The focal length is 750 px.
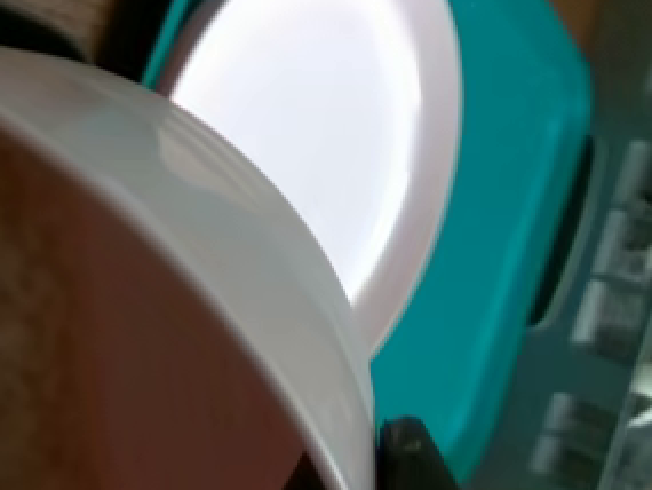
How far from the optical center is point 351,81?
0.288 meters

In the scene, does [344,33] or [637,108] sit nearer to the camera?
[344,33]

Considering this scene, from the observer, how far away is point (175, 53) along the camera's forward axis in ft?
0.673

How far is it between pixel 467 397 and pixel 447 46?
11.07 inches

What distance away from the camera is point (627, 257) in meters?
0.517

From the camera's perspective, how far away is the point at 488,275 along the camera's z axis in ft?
1.593

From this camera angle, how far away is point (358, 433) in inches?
3.10

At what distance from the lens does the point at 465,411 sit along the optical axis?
1.726ft

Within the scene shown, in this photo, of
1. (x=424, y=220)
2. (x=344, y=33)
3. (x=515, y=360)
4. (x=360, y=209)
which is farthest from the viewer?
(x=515, y=360)

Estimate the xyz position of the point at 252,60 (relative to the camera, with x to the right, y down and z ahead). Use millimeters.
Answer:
(-24, -60, 239)

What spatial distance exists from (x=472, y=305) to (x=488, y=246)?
1.56 inches

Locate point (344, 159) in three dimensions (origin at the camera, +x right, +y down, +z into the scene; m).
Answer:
(0.008, -0.035, 0.302)

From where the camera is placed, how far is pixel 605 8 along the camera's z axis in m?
0.536

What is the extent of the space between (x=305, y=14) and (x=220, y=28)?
4.6cm

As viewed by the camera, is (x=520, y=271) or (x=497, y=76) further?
(x=520, y=271)

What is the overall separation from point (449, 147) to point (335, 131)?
76 mm

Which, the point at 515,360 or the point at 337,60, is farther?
the point at 515,360

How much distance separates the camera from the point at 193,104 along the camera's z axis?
8.71 inches

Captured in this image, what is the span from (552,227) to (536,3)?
0.192 meters

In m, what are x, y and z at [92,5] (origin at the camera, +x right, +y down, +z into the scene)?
(-0.061, -0.063, 0.194)

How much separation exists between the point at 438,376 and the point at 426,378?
1.6 centimetres

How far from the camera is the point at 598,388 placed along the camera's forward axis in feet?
1.704

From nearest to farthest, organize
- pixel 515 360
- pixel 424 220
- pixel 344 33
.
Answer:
pixel 344 33, pixel 424 220, pixel 515 360
